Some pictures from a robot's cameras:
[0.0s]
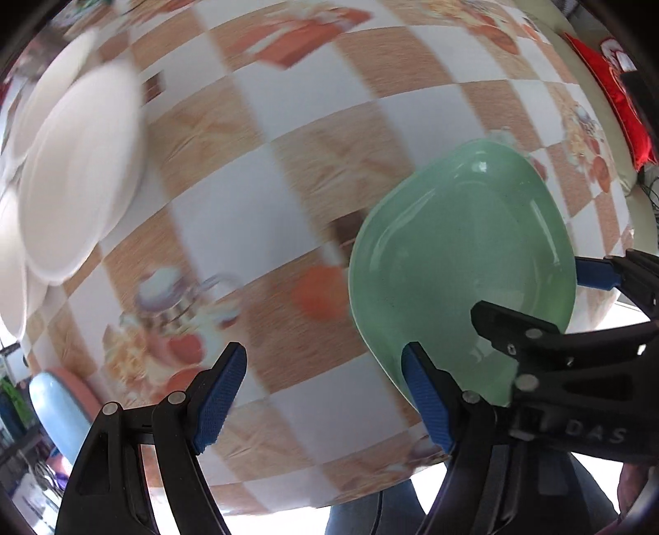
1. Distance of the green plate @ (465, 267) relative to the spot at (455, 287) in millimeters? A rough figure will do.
15 mm
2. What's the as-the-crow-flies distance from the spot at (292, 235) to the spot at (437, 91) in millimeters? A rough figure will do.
154 mm
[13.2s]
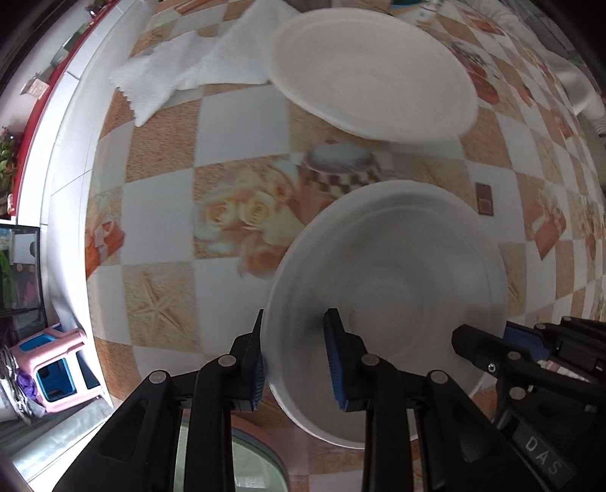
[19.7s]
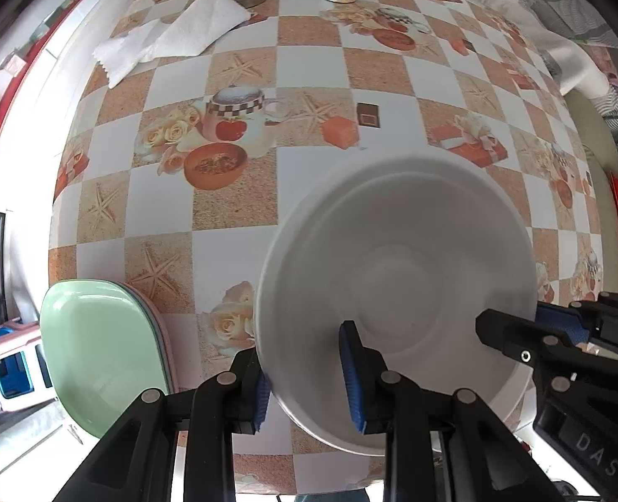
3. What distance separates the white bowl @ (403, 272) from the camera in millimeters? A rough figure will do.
130 mm
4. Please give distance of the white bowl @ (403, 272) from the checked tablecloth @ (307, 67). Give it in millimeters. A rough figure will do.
178 mm
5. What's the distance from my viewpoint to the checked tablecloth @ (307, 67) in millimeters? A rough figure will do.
175 mm
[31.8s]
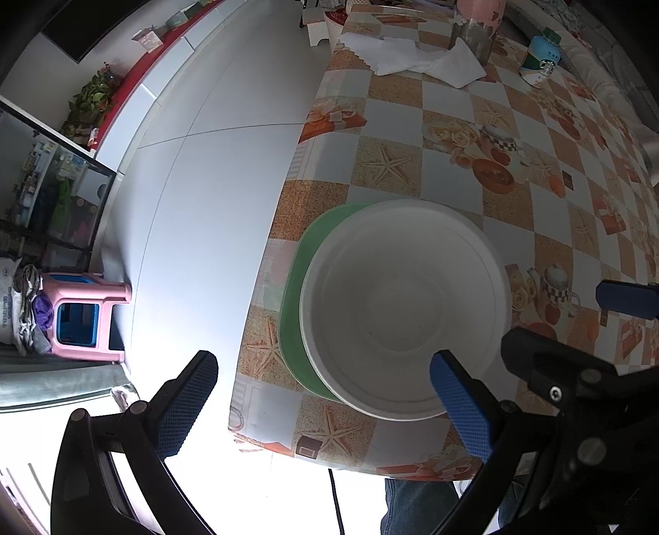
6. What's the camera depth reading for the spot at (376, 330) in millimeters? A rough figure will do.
175 mm
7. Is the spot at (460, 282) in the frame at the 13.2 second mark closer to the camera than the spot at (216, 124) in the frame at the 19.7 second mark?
yes
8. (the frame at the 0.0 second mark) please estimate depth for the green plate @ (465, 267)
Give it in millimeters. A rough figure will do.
151 mm
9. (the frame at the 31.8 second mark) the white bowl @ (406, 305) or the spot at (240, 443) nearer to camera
the white bowl @ (406, 305)
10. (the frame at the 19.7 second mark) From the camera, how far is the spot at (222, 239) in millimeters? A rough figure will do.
163 mm
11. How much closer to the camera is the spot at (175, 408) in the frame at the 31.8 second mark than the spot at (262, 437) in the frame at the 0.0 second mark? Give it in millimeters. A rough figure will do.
99 mm
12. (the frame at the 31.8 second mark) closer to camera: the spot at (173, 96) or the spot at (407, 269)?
the spot at (407, 269)
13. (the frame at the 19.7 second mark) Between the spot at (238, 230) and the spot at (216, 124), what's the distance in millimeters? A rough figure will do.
85 mm
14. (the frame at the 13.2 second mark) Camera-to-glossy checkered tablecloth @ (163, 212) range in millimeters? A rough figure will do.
140 mm
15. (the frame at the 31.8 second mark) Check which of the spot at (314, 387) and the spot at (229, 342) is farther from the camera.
the spot at (229, 342)
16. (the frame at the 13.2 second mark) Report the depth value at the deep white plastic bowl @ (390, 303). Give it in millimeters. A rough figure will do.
131 mm
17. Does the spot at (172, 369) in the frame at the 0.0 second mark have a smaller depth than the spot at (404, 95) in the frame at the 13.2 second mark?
no
